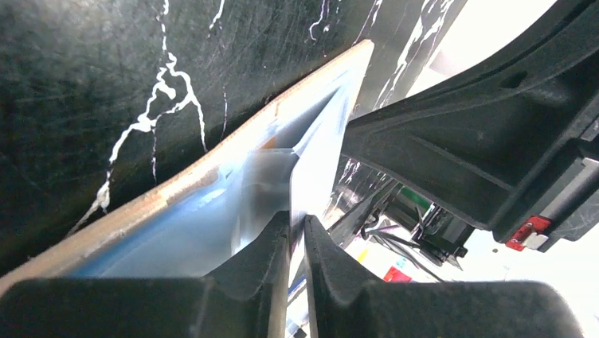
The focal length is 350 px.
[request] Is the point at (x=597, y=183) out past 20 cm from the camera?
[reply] No
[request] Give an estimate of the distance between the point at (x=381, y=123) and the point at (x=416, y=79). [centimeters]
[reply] 10.6 cm
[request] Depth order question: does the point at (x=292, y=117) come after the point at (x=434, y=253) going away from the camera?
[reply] No
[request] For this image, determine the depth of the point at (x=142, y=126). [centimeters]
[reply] 7.2 cm
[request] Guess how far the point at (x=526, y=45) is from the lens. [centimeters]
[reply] 13.6 cm
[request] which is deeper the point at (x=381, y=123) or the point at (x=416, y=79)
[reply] The point at (x=416, y=79)
